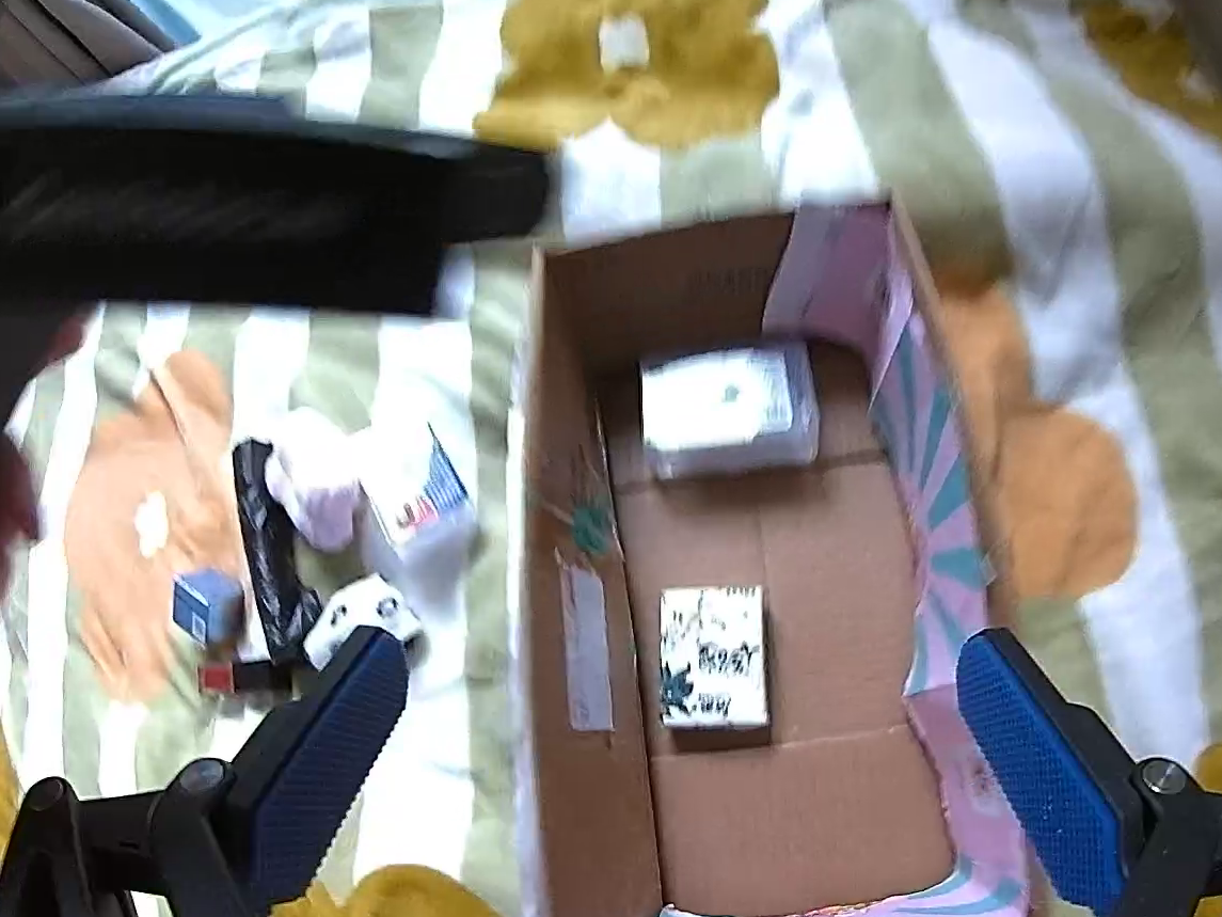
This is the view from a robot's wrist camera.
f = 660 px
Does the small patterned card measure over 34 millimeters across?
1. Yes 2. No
1
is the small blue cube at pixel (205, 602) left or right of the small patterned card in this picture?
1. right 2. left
2
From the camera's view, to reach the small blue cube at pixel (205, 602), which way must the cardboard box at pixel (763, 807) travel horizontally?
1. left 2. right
1
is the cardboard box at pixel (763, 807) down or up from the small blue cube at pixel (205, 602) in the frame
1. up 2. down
2
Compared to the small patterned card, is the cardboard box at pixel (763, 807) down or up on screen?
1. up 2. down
2
